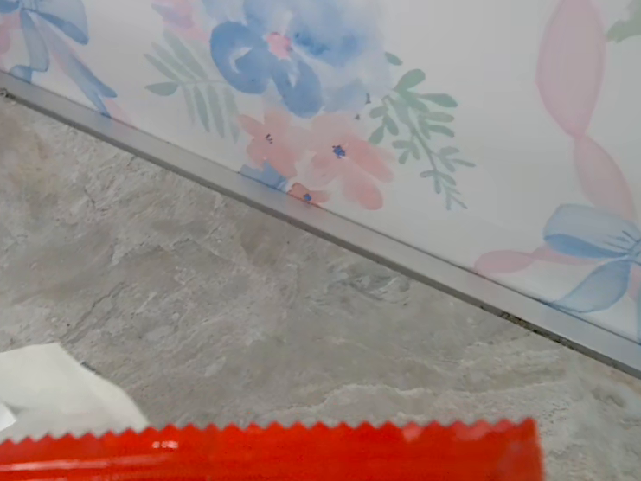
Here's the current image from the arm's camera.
Operator: Depth to point column 255, row 301, please.
Robot: 19.6 in
Operator: For this image, determine the depth of point column 103, row 191.
Robot: 21.4 in
Operator: Which is farther out, point column 213, row 278 or point column 583, row 126?
Robot: point column 213, row 278
